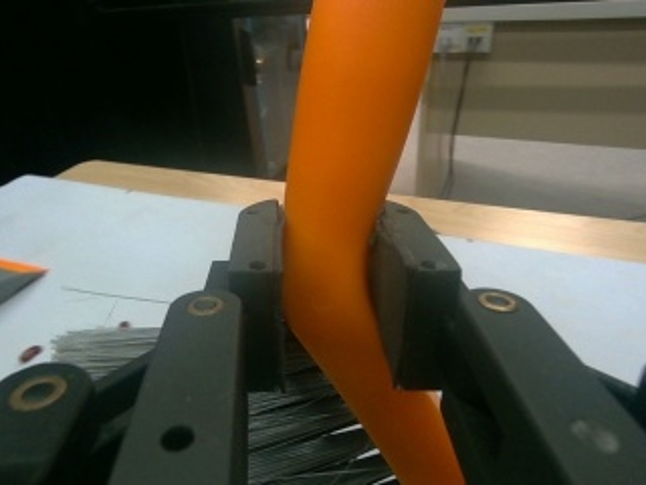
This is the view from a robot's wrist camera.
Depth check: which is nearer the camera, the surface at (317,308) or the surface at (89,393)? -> the surface at (89,393)
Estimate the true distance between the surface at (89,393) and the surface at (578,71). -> approximately 149.9 cm
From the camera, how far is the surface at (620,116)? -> approximately 127.5 cm
